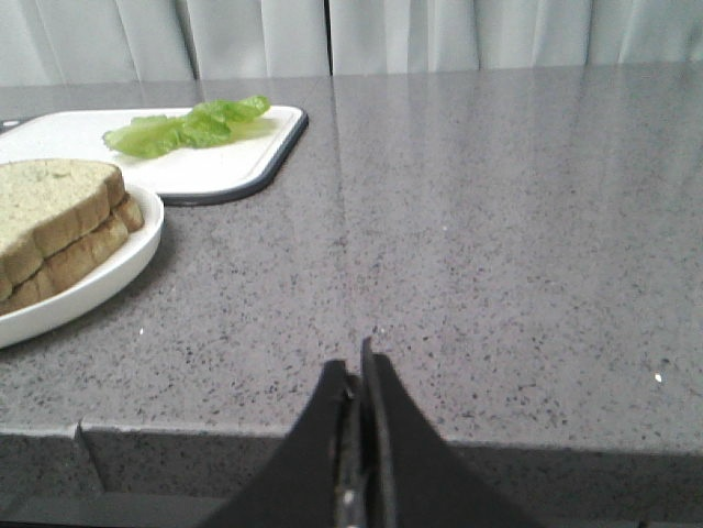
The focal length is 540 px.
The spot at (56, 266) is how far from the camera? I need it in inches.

11.2in

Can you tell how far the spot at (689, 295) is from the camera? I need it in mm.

261mm

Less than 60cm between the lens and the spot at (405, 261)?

yep

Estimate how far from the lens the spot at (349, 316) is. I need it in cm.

26.2cm

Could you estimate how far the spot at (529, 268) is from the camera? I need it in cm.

28.9cm

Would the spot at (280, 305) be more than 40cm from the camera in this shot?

nope

